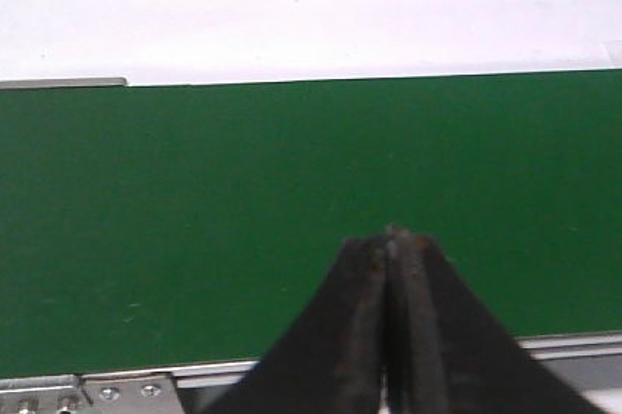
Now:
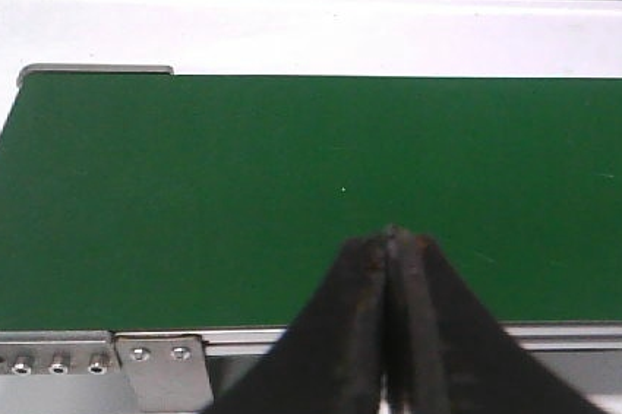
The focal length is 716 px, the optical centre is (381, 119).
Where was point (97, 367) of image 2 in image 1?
[65, 411]
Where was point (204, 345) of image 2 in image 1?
[174, 381]
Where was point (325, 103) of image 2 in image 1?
[289, 110]
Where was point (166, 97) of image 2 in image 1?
[124, 113]
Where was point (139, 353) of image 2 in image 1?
[108, 393]
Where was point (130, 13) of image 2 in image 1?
[80, 8]
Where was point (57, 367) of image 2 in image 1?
[25, 413]
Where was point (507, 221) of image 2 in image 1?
[479, 231]
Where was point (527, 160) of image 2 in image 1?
[498, 163]
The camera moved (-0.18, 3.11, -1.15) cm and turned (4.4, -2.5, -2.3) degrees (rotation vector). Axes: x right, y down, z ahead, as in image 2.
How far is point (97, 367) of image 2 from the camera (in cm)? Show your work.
Match in image 1: (65, 411)
Lens distortion: small
Without the rotation = (65, 411) rotated by (-4.4, 2.5, 2.3) degrees = (79, 458)
Parallax in y = 458 - 367 = 91 px
Pixels from centre = 458 - 119 = 339 px
Depth = (focal length * move down - pixels from centre * move ahead) / parallax = (716 * 3.11 - 339 * (-1.15)) / 91 = (2226.76 - (-389.85)) / 91 = 2616.61 / 91 = 28.8 cm
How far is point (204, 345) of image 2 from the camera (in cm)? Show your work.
Match in image 1: (174, 381)
Lens distortion: small
Without the rotation = (174, 381) rotated by (-4.4, 2.5, 2.3) degrees = (190, 433)
Parallax in y = 433 - 345 = 88 px
Pixels from centre = 433 - 119 = 314 px
Depth = (focal length * move down - pixels from centre * move ahead) / parallax = (716 * 3.11 - 314 * (-1.15)) / 88 = (2226.76 - (-361.1)) / 88 = 2587.86 / 88 = 29.4 cm
